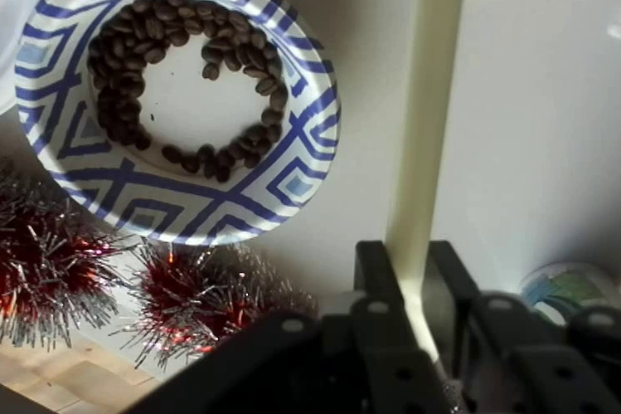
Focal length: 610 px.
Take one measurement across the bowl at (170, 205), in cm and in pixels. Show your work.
Physical span ≈ 14.5 cm
Edge pixels: (17, 54), (337, 138)
Apparent span = √((337 − 17)² + (138 − 54)²) = 331 px
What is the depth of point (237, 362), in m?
0.11
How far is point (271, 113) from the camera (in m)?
0.31
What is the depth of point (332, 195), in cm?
35.2
